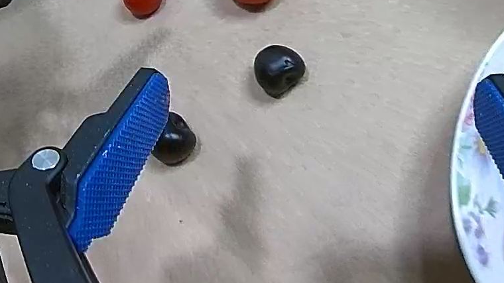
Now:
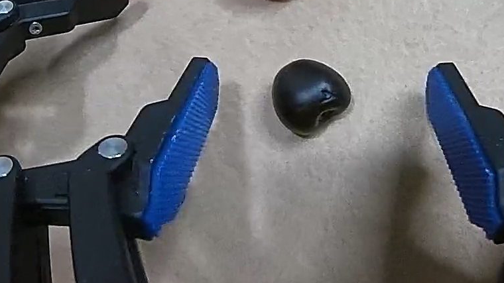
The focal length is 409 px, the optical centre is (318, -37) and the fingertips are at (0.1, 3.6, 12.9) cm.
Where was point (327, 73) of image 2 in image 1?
[289, 53]
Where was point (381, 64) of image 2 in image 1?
[326, 48]
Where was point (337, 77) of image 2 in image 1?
[296, 56]
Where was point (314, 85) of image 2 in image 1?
[280, 58]
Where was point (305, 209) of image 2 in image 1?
[276, 146]
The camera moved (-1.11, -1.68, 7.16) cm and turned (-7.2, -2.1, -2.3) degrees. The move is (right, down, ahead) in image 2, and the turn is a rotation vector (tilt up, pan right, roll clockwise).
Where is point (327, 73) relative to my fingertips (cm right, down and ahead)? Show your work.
In image 1: (289, 53)
Lens distortion: small
With the camera's turn undone = (289, 53) rotated by (7.2, 2.1, 2.3) degrees = (302, -1)
Parallax in y = -1 - 73 = -74 px
Pixels from centre = -1 - (-37) = 36 px
Depth = (focal length * move down - pixels from centre * move ahead) / parallax = (409 * (-1.68) - 36 * 7.16) / (-74) = (-687.12 - 257.76) / (-74) = -944.88 / (-74) = 12.8 cm
Right of the camera = (x - centre x) * depth / focal length = (327 - 318) * 12.8 / 409 = 0.3 cm
Down from the camera = (y - centre y) * depth / focal length = (73 - (-37)) * 12.8 / 409 = 3.4 cm
From the fingertips = (right, down, depth) - fingertips = (0.3, 3.4, 12.8) - (0.1, 3.6, 12.9) = (0.2, -0.2, -0.1) cm
Is that point where the fingertips would close? yes
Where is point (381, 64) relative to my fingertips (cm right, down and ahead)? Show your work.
In image 1: (326, 48)
Lens distortion: small
With the camera's turn undone = (326, 48) rotated by (7.2, 2.1, 2.3) degrees = (338, -4)
Parallax in y = -4 - 64 = -68 px
Pixels from centre = -4 - (-37) = 33 px
Depth = (focal length * move down - pixels from centre * move ahead) / parallax = (409 * (-1.68) - 33 * 7.16) / (-68) = (-687.12 - 236.28) / (-68) = -923.4 / (-68) = 13.6 cm
Right of the camera ≈ 2.2 cm
Down from the camera ≈ 3.5 cm
From the fingertips = (right, down, depth) - fingertips = (2.2, 3.5, 13.6) - (0.1, 3.6, 12.9) = (2.1, -0.1, 0.7) cm
Is that point where the fingertips would close? maybe
